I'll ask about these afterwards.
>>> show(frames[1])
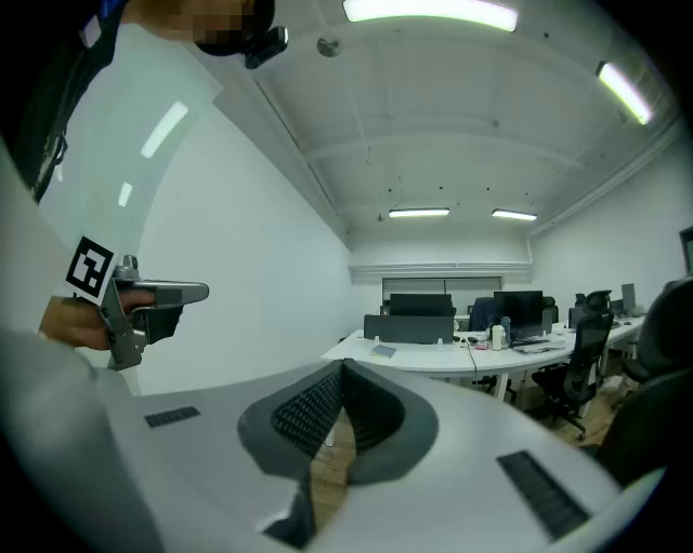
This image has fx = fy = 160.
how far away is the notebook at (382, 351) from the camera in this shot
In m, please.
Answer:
1.13
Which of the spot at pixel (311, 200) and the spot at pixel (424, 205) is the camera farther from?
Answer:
spot at pixel (424, 205)
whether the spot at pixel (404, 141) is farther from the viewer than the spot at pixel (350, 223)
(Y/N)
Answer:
N
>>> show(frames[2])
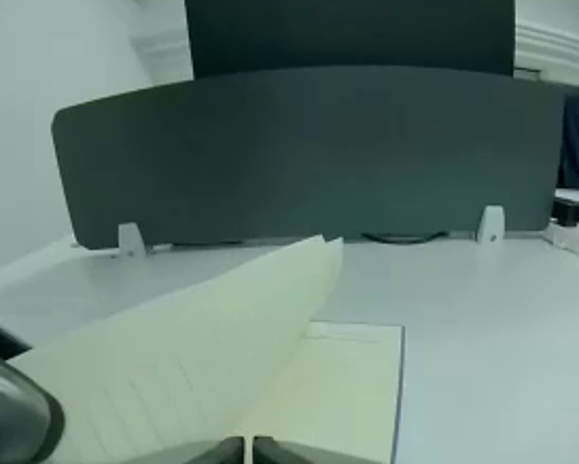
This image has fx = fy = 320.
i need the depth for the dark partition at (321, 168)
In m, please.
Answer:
0.46
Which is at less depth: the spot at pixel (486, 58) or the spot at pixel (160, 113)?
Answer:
spot at pixel (160, 113)
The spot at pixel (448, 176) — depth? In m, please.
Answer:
0.47
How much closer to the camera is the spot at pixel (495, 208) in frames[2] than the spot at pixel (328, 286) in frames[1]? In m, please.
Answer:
2.37
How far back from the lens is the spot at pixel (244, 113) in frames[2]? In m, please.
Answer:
0.44
